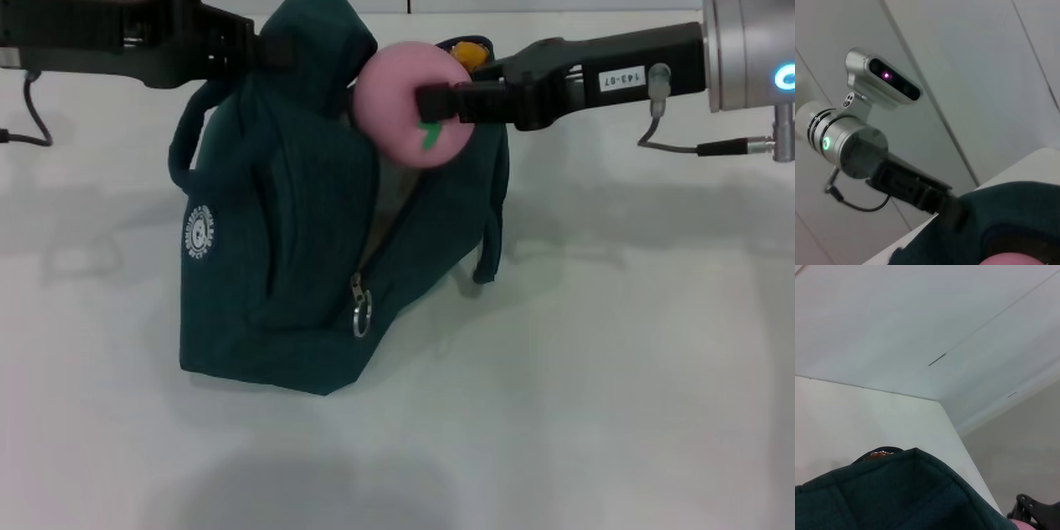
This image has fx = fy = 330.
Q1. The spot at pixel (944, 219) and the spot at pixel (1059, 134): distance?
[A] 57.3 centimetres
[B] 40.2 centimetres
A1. [B]

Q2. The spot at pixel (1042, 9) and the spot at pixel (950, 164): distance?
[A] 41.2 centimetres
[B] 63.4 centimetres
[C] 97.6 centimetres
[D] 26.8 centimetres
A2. [C]

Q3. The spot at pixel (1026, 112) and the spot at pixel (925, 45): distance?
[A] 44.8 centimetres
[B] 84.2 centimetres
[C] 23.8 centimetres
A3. [A]

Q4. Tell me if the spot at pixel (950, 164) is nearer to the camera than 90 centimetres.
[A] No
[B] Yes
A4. [A]

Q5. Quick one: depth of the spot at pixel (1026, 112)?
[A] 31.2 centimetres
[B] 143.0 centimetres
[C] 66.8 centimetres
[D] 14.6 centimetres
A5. [C]

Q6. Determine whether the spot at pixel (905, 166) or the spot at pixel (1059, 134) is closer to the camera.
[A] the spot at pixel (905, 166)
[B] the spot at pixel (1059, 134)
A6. [A]

